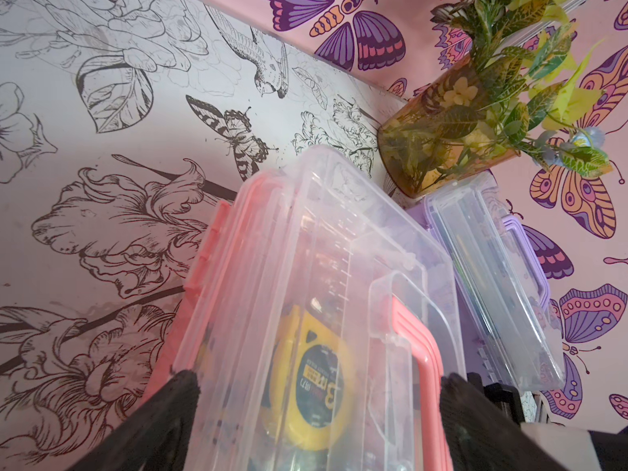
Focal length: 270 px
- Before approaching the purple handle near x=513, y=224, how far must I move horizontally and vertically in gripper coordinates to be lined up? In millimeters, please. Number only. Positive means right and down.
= [266, 71]
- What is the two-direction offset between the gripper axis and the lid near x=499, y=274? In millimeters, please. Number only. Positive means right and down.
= [217, 102]
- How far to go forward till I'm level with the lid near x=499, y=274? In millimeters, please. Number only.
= 210
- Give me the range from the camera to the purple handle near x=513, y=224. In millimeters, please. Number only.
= 376
